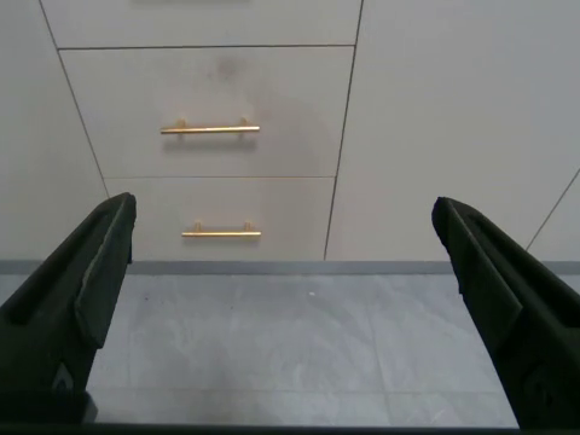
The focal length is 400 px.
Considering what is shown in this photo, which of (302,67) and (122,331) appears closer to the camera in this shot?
(302,67)

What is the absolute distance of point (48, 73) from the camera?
1.839 feet

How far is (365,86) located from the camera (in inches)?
24.79

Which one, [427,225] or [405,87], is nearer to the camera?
[405,87]

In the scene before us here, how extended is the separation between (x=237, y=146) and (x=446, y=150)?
374mm

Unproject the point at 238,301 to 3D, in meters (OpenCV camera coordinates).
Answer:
(-0.118, 0.188, 0.888)

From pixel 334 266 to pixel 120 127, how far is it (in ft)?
1.836

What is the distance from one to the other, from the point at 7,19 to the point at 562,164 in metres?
0.942

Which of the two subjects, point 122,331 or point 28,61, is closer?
point 28,61

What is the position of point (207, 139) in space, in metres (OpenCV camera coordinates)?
(-0.143, -0.134, 0.670)

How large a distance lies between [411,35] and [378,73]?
0.066 metres

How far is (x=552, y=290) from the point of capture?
0.091 meters

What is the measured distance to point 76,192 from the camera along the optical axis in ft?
2.425

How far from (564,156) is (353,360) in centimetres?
55.4

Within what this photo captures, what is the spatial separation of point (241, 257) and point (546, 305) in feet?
2.804

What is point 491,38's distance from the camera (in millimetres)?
592

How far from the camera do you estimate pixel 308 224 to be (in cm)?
84.5

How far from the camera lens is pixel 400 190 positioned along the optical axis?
2.617 ft

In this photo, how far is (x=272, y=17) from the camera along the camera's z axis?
53.9 cm

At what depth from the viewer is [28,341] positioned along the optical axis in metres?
0.070

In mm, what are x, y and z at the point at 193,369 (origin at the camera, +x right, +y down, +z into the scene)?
(-198, 310, 800)
